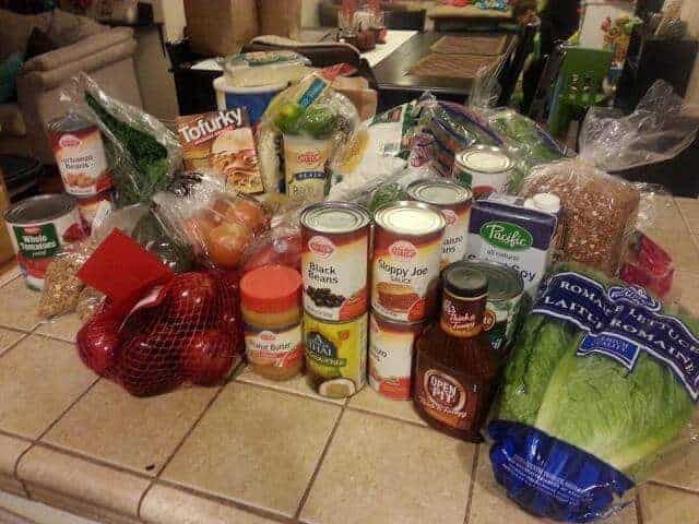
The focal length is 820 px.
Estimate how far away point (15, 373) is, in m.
0.93
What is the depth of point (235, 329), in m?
0.93
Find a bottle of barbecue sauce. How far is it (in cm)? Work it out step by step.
Location: (457, 358)
Endpoints: (452, 435), (463, 264)
Size in the image = sqrt((463 - 452)^2 + (435 - 264)^2) = 171 px
Real size ≈ 16.8 cm
Depth = focal length * real size / size in the image = 820 * 16.8 / 171 = 80.6 cm
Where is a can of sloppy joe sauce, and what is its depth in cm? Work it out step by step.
Location: (406, 260)
Endpoints: (402, 321), (411, 202)
Size in the image = sqrt((411 - 402)^2 + (321 - 202)^2) = 119 px
Real size ≈ 11.9 cm
Depth = focal length * real size / size in the image = 820 * 11.9 / 119 = 82.0 cm
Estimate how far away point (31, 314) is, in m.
1.03
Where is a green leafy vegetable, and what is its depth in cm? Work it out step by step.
Location: (594, 395)
Endpoints: (513, 356), (677, 435)
Size in the image = sqrt((677 - 513)^2 + (435 - 356)^2) = 182 px
Real size ≈ 17.1 cm
Depth = focal length * real size / size in the image = 820 * 17.1 / 182 = 77.0 cm
